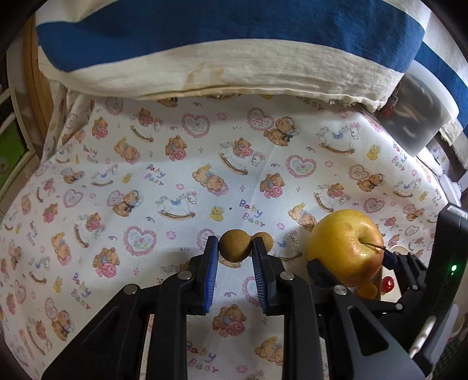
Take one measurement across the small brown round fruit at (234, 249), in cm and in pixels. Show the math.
Physical size: about 2.3 cm
Endpoints: (233, 229), (235, 262)
Size in the image = sqrt((235 - 233)^2 + (262 - 229)^2) = 33 px
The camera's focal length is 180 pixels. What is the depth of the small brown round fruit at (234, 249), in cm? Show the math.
Distance from the camera = focal length * physical size / size in the image = 180 * 2.3 / 33 = 12.5 cm
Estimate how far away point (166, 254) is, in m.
0.16
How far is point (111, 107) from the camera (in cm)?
19.0
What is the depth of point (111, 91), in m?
0.11
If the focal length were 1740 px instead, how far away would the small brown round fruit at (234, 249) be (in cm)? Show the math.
Distance from the camera = focal length * physical size / size in the image = 1740 * 2.3 / 33 = 121.3 cm
